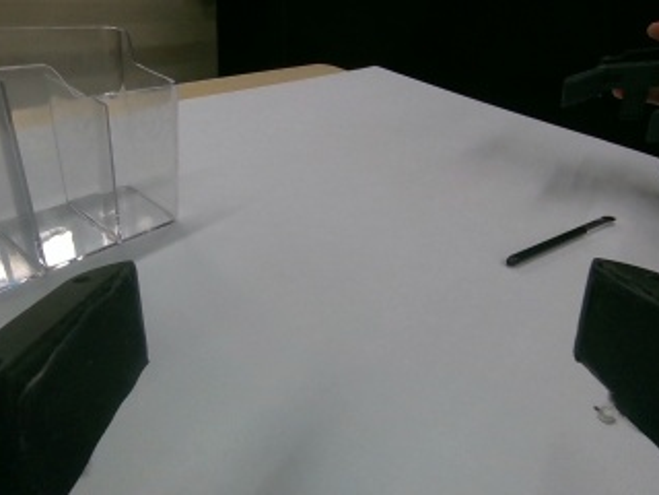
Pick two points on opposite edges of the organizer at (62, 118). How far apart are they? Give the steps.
Real size ≈ 12.5 cm
Edge pixels: (27, 29), (27, 279)
Apparent size = 279 - 29 = 250 px
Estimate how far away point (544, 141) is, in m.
0.540
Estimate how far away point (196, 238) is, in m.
0.272
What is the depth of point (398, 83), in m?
0.643
